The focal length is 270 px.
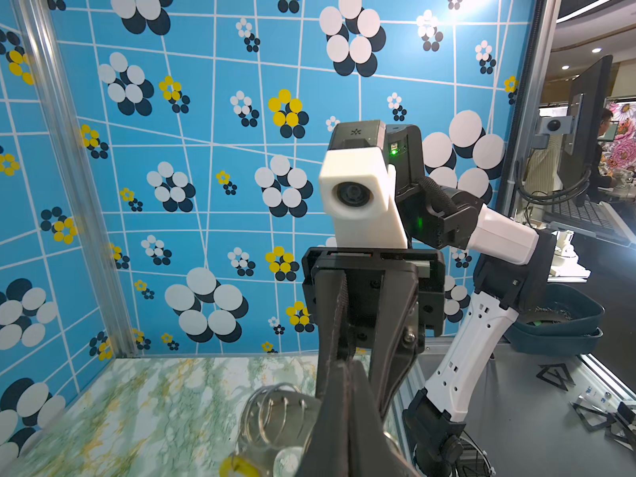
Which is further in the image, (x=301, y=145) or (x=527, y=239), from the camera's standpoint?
(x=301, y=145)

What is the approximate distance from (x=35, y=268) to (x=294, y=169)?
55.0 centimetres

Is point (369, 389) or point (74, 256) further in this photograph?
point (74, 256)

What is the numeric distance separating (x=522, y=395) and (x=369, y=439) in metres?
0.778

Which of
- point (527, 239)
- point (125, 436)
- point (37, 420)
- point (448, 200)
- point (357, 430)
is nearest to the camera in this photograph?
point (357, 430)

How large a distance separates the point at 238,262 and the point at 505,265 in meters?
0.606

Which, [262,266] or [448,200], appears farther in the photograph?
[262,266]

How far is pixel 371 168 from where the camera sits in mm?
133

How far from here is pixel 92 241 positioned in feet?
2.277

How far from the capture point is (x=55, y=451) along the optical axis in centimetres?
58.4

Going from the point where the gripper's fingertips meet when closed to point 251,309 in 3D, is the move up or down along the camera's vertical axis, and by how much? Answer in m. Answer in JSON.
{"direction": "down", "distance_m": 0.139}

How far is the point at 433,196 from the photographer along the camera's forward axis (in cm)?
25.4

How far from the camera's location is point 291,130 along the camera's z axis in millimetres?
603

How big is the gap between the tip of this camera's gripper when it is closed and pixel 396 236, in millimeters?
106

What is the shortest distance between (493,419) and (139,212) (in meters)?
0.928

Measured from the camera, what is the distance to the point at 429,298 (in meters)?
0.178

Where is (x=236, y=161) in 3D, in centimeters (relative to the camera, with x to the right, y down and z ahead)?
(-18.4, -17.2, 63.7)

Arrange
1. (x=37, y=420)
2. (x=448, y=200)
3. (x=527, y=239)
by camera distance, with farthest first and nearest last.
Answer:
1. (x=37, y=420)
2. (x=527, y=239)
3. (x=448, y=200)

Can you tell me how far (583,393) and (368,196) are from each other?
837mm

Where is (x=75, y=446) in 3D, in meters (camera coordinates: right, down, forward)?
(-0.455, 0.366, 0.589)

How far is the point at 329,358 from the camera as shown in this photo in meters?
0.152

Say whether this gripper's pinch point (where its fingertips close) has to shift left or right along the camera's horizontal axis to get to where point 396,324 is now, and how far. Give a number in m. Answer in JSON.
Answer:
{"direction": "right", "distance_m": 0.033}

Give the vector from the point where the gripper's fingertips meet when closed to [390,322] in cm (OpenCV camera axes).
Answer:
(3.0, -0.3, 4.6)

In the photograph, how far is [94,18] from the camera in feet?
1.811

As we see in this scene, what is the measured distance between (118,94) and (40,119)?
0.143m

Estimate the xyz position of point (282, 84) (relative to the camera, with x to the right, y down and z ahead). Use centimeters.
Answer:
(-7.4, -31.3, 56.9)

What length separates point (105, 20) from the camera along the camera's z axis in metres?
0.552
